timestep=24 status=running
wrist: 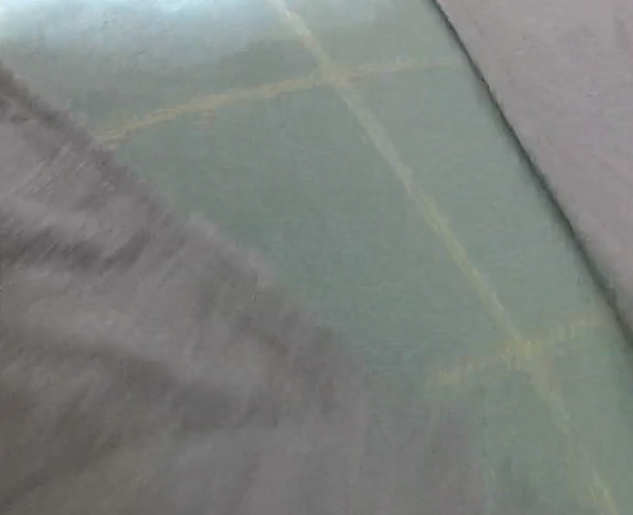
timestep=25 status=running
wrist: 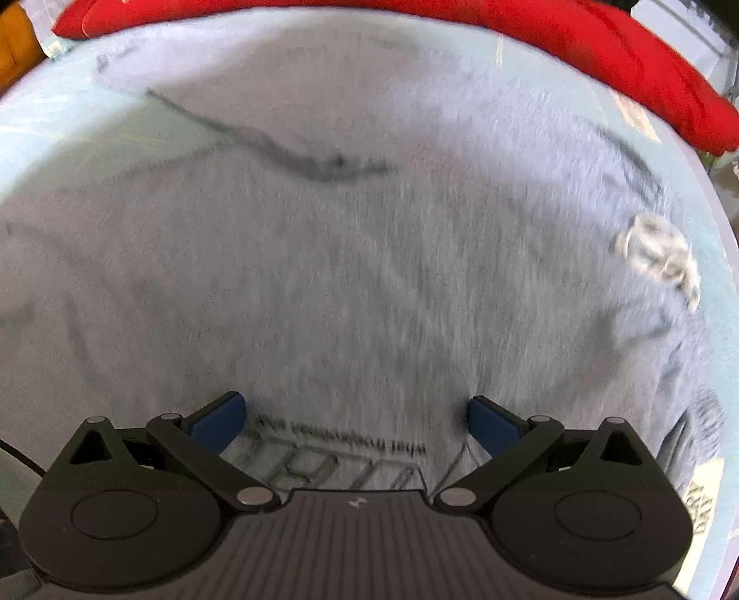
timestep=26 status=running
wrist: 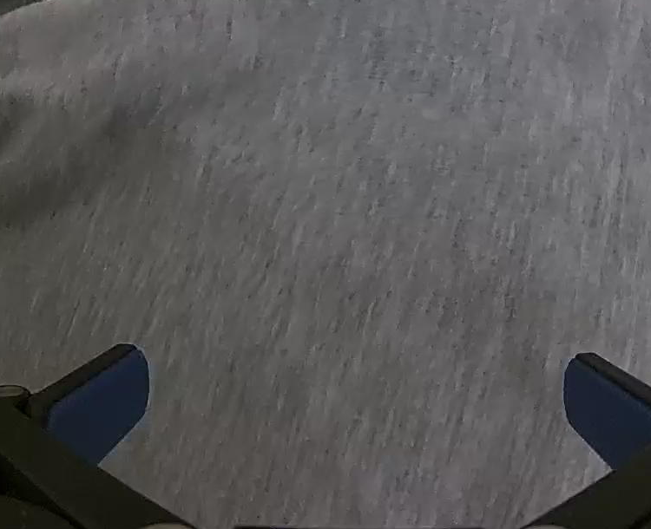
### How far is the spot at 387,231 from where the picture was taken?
18.2 cm.

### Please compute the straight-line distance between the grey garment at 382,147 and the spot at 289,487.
10.0 cm.

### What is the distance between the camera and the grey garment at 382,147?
19.0 cm.

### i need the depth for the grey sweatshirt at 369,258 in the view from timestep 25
18.2 cm.

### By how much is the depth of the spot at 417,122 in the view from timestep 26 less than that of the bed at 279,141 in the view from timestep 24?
9.9 cm.

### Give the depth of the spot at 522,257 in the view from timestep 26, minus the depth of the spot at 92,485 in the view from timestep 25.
12.3 cm.

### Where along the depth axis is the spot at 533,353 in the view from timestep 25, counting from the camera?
16.3 cm.

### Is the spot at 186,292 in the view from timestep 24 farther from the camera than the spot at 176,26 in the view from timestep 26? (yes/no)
Yes.

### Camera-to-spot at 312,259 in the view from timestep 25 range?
18.2 cm.

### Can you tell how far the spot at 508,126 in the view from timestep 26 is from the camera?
18.5 cm.

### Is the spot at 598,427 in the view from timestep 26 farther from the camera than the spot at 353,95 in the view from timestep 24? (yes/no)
No.

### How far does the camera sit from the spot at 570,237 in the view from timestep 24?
26.8 cm.

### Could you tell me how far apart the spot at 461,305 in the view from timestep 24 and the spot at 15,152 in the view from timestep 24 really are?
19.6 cm.

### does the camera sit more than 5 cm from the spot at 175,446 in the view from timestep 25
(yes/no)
Yes.

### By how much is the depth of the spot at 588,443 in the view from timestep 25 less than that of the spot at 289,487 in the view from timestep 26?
9.1 cm.

